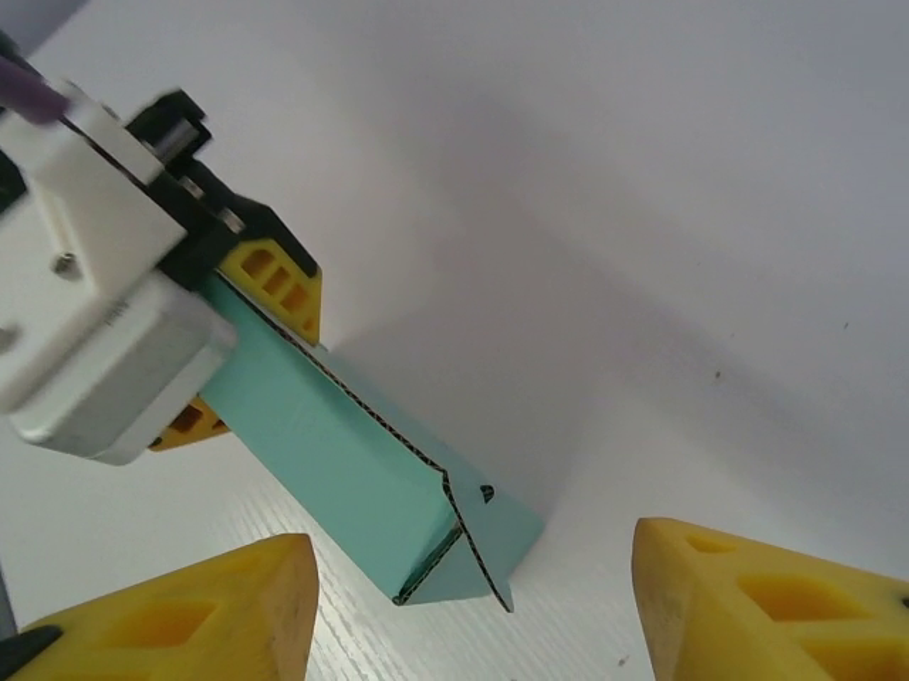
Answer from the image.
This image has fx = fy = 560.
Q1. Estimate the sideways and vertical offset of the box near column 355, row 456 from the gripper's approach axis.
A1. left by 2.8 cm and down by 2.0 cm

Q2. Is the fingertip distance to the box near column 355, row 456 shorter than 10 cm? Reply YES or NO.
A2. YES

